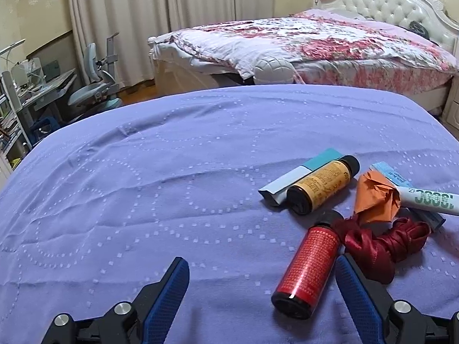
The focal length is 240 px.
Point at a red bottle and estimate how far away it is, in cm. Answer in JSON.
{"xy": [305, 268], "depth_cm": 11.7}
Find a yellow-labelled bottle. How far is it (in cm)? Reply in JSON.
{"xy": [320, 186], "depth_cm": 16.1}
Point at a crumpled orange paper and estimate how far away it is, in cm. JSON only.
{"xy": [376, 197], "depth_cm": 14.1}
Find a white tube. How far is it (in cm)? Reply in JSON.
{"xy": [447, 203], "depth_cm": 13.3}
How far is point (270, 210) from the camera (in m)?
0.173
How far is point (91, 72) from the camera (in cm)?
135.0
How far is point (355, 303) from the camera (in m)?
0.088
